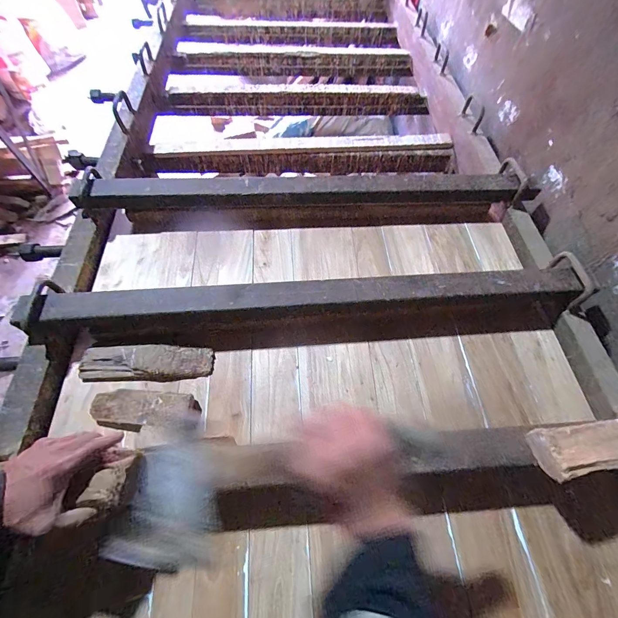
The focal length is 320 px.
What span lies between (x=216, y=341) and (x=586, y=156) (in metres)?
0.951

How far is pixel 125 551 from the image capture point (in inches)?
10.28

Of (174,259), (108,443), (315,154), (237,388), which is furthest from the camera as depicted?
(315,154)

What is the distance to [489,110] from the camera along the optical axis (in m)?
1.083

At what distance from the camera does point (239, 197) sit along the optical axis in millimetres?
779

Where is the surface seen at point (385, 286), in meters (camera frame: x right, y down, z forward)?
(0.150, -0.045, 0.630)

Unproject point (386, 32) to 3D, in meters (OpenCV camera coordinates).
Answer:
(0.412, -1.474, 1.719)

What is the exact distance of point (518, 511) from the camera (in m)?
0.534

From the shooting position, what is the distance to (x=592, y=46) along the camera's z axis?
758mm

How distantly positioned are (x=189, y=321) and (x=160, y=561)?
421 mm

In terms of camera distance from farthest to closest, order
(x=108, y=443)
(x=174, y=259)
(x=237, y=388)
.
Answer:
(x=174, y=259) > (x=237, y=388) > (x=108, y=443)

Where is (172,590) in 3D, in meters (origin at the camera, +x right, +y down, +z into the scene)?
(-0.201, 0.417, 0.477)

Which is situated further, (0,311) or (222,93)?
(0,311)

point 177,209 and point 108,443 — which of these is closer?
point 108,443

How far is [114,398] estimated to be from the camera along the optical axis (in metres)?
0.581

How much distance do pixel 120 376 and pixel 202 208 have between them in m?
0.429

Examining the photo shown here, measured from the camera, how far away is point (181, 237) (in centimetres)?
81.5

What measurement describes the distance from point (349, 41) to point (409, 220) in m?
1.472

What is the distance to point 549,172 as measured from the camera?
33.53 inches

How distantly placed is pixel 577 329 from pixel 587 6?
0.769m

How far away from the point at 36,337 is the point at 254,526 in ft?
1.702

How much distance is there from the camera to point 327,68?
1.512m
